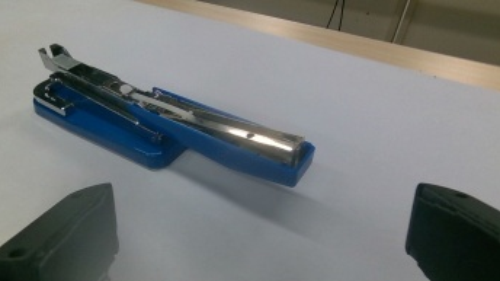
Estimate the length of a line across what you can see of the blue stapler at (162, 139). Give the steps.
True span ≈ 4.8 cm
Opposite edges: (151, 168), (179, 96)
Span in pixels = √((179 − 151)² + (168 − 96)²) = 77 px
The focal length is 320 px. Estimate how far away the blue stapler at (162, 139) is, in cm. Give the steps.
Depth = focal length × true span ÷ span in pixels = 320 × 4.8 ÷ 77 = 19.9 cm
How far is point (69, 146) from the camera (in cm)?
21.5
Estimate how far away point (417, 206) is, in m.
0.09
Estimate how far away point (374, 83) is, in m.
0.27
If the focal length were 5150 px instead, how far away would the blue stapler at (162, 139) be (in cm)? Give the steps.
Depth = focal length × true span ÷ span in pixels = 5150 × 4.8 ÷ 77 = 321.0 cm
